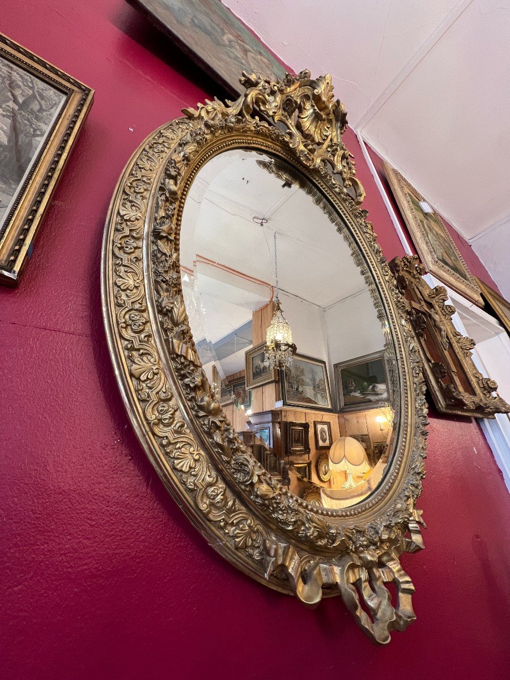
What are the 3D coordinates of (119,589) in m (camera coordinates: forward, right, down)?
(0.38, -0.16, 0.29)

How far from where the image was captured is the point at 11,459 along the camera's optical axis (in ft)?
1.22

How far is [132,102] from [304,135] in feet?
1.62

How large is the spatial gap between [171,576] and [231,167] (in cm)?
79

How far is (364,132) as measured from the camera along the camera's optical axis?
1.99 m

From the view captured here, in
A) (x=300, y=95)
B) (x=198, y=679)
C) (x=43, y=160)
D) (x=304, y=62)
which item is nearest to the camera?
(x=198, y=679)

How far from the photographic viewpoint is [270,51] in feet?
5.03

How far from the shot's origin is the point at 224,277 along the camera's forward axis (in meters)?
0.65

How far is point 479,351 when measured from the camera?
2150 millimetres

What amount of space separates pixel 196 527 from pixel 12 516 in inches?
8.1

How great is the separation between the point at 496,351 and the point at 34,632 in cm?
257

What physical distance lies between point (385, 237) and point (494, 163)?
1.53 m

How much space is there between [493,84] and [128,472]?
253cm

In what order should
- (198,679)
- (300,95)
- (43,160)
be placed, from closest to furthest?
1. (198,679)
2. (43,160)
3. (300,95)

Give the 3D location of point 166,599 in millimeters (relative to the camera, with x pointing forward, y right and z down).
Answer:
(401, -109, 321)

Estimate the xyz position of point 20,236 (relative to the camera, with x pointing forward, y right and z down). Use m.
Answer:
(0.44, -0.31, -0.14)

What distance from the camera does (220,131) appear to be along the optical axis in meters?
0.73

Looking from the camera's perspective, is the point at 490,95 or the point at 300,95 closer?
the point at 300,95

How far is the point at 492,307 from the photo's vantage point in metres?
2.08

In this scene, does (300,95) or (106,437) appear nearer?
(106,437)

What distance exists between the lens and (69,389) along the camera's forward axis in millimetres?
436

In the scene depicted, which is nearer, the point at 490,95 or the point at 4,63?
the point at 4,63

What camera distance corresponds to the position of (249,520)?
445 millimetres
